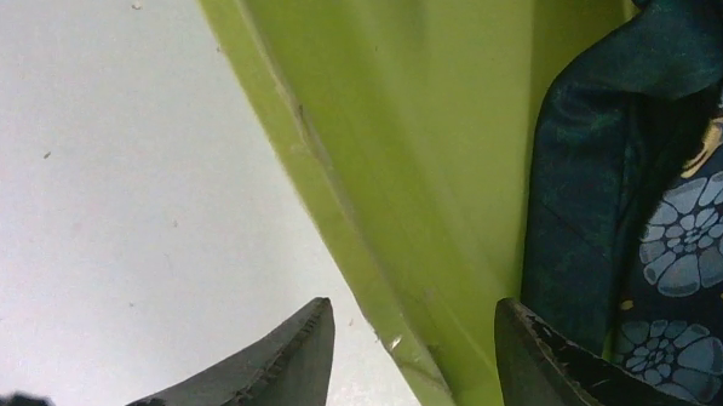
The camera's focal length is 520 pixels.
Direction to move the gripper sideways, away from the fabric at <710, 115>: left.
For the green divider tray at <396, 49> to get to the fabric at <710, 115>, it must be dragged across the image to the right.
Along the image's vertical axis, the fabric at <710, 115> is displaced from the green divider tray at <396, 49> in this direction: down.
